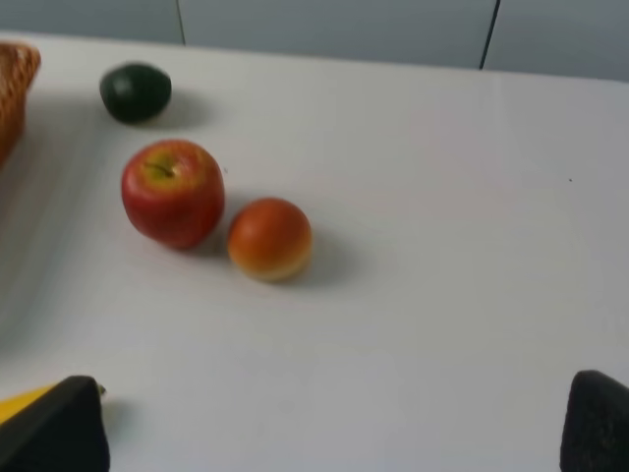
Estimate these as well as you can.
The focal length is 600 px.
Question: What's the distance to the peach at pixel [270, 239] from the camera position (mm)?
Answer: 432

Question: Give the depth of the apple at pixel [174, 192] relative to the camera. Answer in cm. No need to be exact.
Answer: 44

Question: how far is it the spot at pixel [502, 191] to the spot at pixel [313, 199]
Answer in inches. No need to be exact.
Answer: 7

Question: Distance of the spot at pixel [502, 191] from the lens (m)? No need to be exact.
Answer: 0.53

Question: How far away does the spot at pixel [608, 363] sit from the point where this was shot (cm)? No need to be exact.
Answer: 44

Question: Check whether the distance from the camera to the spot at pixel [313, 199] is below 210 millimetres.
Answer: no

